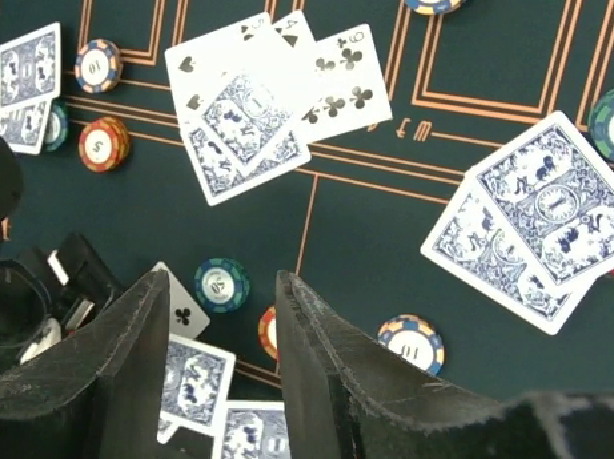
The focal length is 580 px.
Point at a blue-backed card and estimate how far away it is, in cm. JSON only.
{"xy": [568, 209], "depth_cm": 32.1}
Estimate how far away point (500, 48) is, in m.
0.34
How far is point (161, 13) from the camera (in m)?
0.44
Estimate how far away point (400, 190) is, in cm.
37.0
